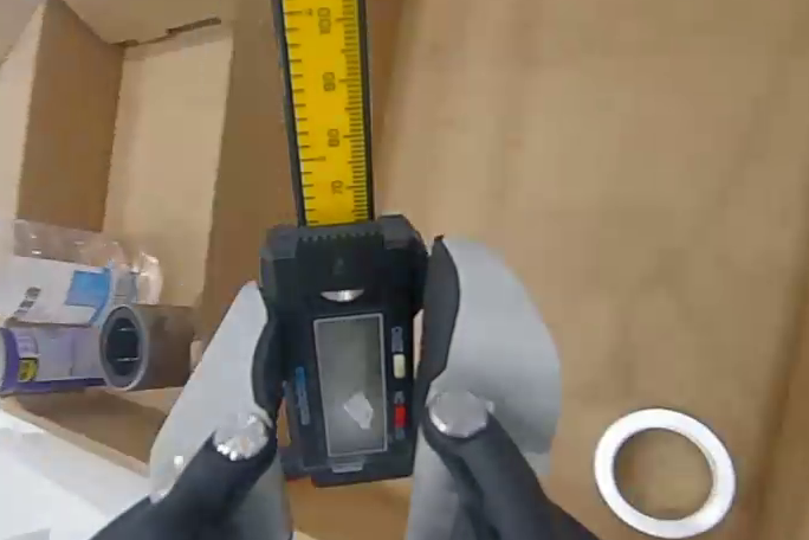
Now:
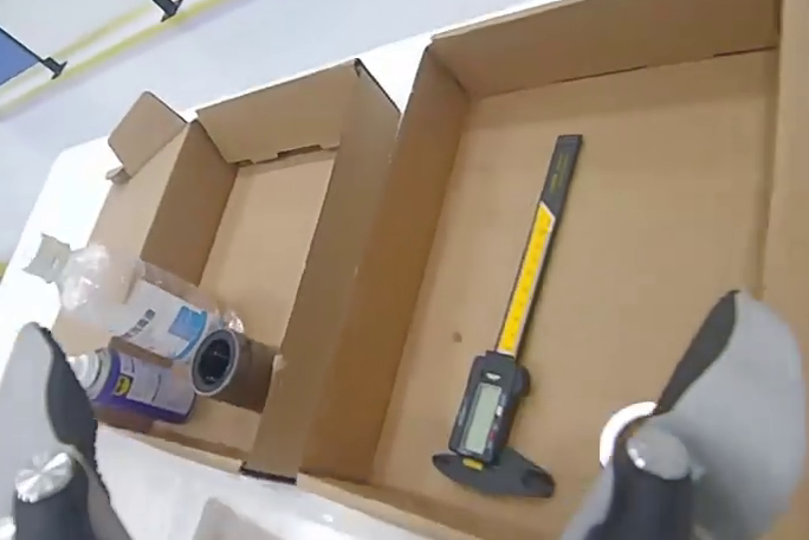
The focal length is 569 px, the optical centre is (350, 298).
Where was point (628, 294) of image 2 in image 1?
[632, 248]
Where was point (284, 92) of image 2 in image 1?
out of view
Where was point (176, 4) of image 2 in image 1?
out of view
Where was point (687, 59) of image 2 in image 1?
out of view
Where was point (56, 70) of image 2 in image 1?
out of view
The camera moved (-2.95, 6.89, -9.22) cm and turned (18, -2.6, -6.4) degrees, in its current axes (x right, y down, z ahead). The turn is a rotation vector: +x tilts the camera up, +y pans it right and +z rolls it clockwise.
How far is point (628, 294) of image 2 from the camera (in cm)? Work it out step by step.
Match in image 1: (632, 248)
Lens distortion: small
With the camera's turn undone = (632, 248) rotated by (-18, 2.6, 6.4) degrees = (668, 465)
Shift in y = 465 - 294 = 171 px
Pixels from centre = 465 - 298 = 167 px
Depth = (focal length · move down - pixels from centre · move ahead) / shift = (569 · 6.89 - 167 · (-9.22)) / 171 = (3920.41 - (-1539.74)) / 171 = 5460.15 / 171 = 31.9 cm
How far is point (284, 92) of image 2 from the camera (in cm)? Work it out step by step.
Match in image 1: out of view, so can't triangulate
Estimated depth ≈ 49.3 cm
